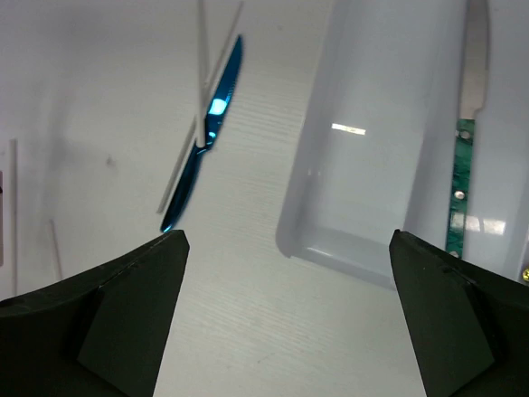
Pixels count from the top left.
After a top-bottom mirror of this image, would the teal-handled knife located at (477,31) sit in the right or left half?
right

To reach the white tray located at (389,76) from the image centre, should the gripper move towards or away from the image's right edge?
towards

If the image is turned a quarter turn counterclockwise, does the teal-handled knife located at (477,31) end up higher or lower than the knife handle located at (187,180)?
higher

